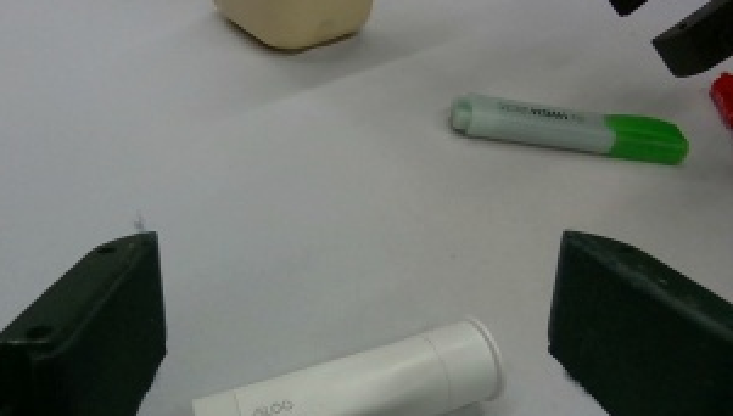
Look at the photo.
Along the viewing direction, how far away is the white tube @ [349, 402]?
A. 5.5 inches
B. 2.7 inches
A. 5.5 inches

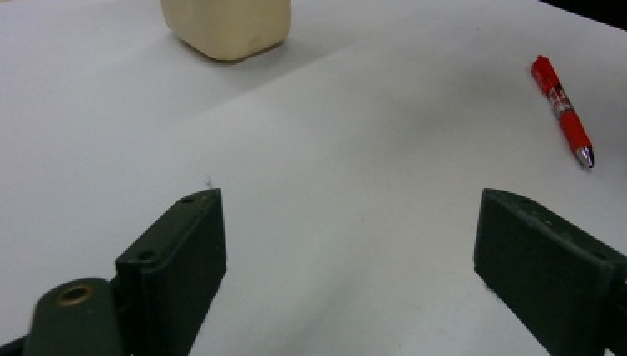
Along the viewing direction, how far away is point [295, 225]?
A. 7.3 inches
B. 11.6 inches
A. 7.3 inches

